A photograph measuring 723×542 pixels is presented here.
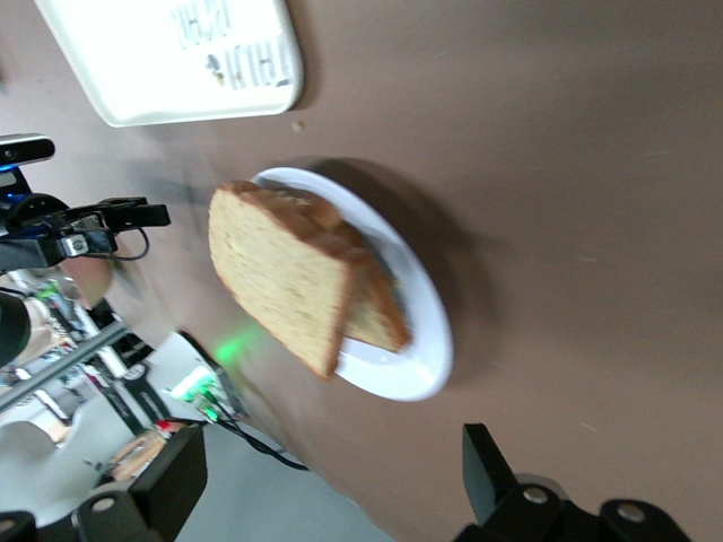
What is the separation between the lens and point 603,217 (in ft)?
0.70

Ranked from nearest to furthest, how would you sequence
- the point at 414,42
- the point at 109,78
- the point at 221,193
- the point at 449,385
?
1. the point at 414,42
2. the point at 221,193
3. the point at 449,385
4. the point at 109,78

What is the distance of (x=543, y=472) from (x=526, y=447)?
0.089 feet

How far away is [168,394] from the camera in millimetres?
856

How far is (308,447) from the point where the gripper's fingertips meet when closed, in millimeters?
694

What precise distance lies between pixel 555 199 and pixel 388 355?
0.20m

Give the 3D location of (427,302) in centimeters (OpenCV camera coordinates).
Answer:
(4.1, 1.9, 28.6)

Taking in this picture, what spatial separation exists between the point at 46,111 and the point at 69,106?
0.13m

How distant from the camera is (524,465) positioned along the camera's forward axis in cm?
37.3

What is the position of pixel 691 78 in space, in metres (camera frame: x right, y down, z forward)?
(0.123, -0.073, 0.163)

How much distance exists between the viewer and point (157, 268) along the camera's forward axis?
79.8 cm

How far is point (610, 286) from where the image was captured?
0.23m

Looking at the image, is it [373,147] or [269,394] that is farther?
[269,394]

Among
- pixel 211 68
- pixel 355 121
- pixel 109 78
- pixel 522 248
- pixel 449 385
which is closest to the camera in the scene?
pixel 522 248

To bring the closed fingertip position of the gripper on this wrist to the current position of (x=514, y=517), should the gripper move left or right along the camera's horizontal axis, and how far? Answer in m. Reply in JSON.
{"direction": "right", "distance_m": 0.044}

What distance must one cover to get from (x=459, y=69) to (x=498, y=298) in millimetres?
144

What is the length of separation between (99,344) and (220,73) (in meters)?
1.38

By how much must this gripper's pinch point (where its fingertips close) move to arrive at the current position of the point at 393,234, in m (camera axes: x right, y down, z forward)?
(0.029, -0.083, 0.106)

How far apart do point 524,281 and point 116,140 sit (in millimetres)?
562

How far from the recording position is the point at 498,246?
0.27 m

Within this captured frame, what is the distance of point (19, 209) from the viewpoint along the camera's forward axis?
1.307ft

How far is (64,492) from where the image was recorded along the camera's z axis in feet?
2.40

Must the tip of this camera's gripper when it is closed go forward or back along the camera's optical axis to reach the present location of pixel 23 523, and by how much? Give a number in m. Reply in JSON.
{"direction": "back", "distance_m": 0.068}

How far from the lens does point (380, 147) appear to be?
28.4 centimetres

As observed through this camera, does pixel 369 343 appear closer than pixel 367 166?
No

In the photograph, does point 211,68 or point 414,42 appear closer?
point 414,42

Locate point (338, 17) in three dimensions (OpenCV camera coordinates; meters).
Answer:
(-0.015, -0.147, 0.249)
